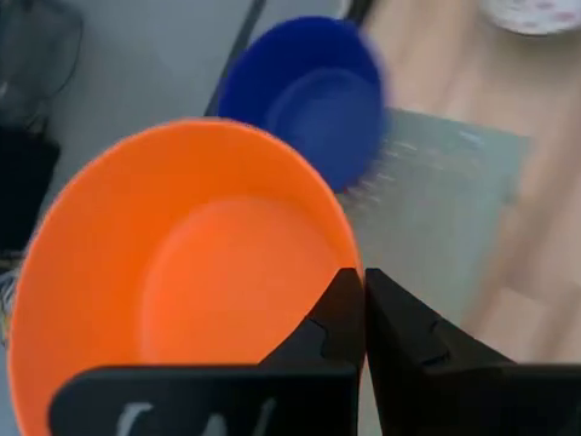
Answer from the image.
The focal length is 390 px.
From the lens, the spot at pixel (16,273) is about 2.1 m away.
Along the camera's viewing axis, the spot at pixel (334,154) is 0.3 m out.
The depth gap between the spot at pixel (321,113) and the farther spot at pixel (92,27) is 2.0 m.
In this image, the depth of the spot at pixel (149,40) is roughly 2.0 m.
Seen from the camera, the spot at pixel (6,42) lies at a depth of 2.3 m.
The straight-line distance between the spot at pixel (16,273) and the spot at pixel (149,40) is 1.4 m.
